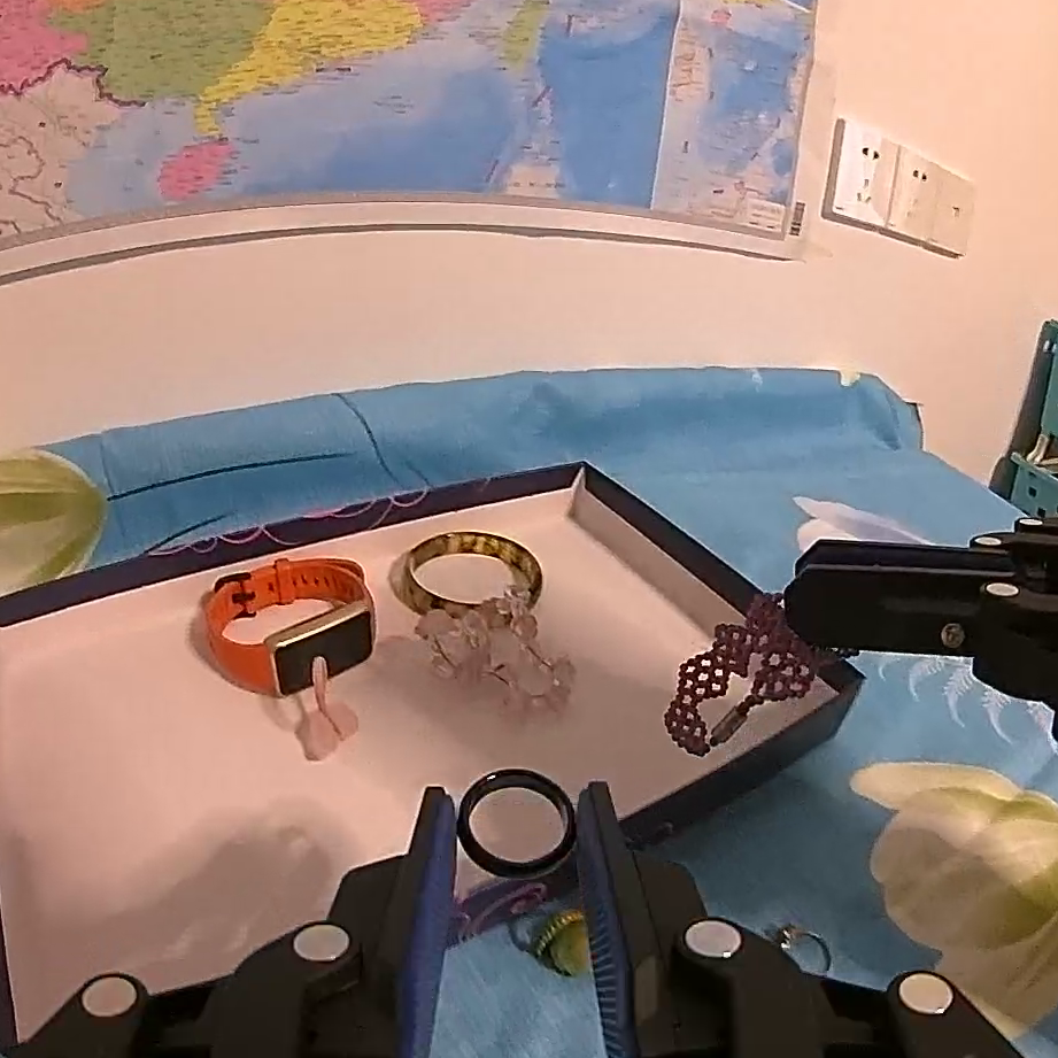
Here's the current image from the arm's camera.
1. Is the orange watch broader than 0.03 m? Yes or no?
yes
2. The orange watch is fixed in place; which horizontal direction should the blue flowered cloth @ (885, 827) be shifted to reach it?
left
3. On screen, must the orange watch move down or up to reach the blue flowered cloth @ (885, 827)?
down
